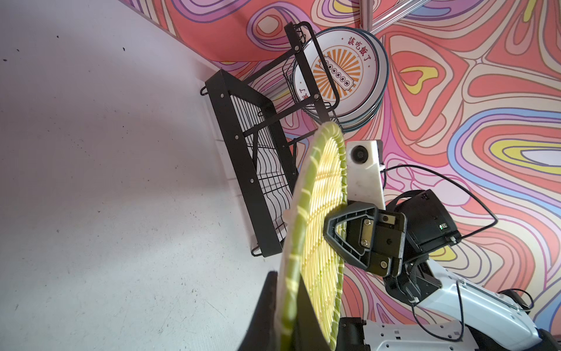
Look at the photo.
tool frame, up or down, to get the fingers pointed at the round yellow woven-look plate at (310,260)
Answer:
down
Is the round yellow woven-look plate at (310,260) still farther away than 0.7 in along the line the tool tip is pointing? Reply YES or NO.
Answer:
YES
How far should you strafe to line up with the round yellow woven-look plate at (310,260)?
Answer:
right: 2.1 cm
